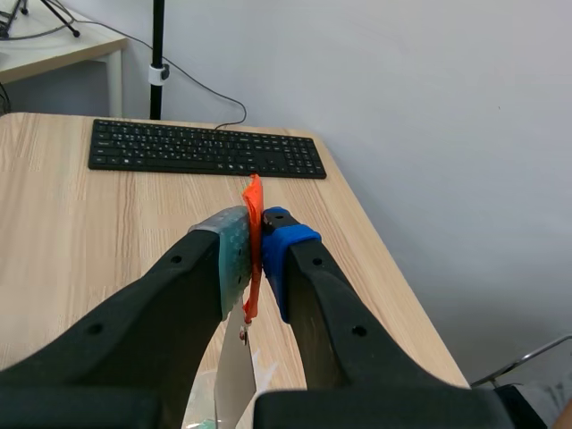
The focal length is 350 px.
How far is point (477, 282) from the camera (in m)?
0.85
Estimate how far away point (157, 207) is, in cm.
52.2
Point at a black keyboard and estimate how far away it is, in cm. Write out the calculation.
Position in the image: (131, 147)
Endpoints: (91, 144), (318, 154)
Apparent span = sqrt((318 - 91)^2 + (154 - 144)^2) = 227 px
Real span: about 40.5 cm
Depth = focal length * real span / apparent span = 350 * 40.5 / 227 = 62.4 cm
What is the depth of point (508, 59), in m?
0.58
